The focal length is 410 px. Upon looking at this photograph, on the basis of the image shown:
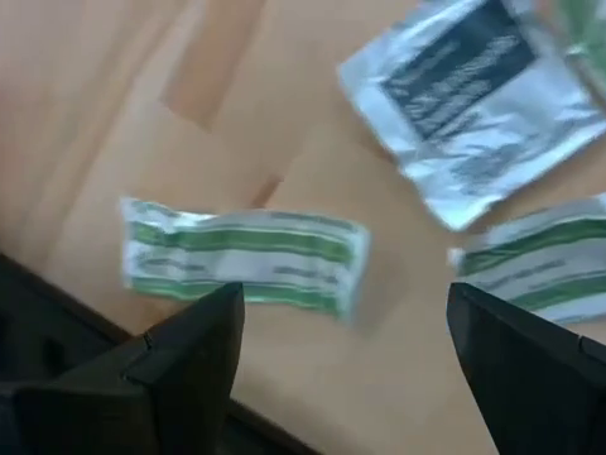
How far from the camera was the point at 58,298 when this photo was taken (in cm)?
14.9

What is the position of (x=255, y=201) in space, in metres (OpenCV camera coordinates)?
(-0.015, -0.008, 0.126)

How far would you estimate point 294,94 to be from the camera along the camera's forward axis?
0.114 metres

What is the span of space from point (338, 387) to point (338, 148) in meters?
0.082

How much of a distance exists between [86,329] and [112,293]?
16 mm

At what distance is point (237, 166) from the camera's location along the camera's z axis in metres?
0.124

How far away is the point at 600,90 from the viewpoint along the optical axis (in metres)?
0.098

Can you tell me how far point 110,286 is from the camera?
146 millimetres

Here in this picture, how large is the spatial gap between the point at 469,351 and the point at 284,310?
0.062 metres

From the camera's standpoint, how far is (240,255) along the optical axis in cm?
13.2

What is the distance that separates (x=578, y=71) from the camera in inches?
3.82

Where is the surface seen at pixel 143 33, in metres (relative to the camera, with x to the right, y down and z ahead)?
(-0.046, -0.055, 0.117)

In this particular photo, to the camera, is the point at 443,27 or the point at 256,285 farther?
the point at 256,285

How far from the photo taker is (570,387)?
0.201 feet

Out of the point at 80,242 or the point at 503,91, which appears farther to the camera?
the point at 80,242

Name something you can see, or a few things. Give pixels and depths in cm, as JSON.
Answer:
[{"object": "white square packet", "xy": [475, 103], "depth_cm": 10.3}, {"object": "green-white strip", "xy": [244, 253], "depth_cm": 13.2}]

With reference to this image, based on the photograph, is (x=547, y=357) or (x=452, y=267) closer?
(x=547, y=357)

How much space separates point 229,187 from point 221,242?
0.018m
